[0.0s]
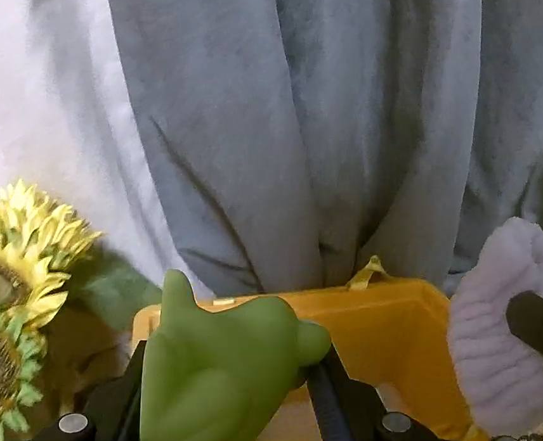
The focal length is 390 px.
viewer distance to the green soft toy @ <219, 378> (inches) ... 3.2
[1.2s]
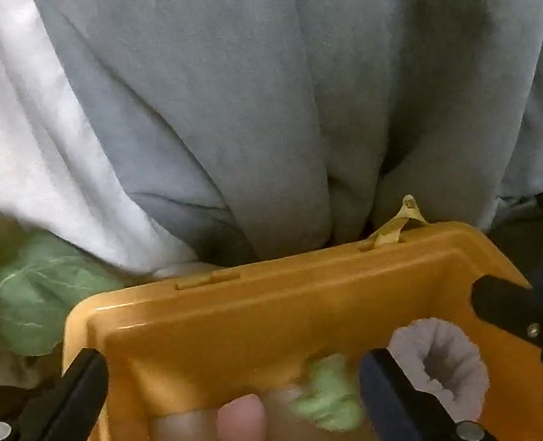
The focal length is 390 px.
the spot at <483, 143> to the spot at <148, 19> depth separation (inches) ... 2.7
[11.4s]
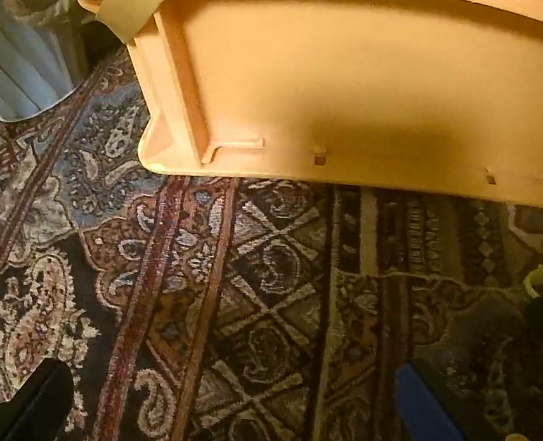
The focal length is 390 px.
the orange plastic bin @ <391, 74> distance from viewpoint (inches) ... 6.0
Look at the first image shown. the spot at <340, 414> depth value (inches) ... 3.1
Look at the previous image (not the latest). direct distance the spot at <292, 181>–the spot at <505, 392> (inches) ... 8.7
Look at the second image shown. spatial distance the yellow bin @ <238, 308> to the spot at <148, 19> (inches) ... 6.8
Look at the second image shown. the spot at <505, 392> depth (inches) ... 9.1
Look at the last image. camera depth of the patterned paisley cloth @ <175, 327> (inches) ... 6.4
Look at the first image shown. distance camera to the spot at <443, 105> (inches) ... 12.1
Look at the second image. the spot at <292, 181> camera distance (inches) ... 9.8
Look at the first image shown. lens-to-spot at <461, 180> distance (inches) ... 14.1
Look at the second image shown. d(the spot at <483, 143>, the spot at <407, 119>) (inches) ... 2.3
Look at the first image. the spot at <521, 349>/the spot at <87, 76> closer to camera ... spot at <521, 349>
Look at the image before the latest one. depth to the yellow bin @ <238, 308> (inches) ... 9.2
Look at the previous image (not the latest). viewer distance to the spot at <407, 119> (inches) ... 10.5
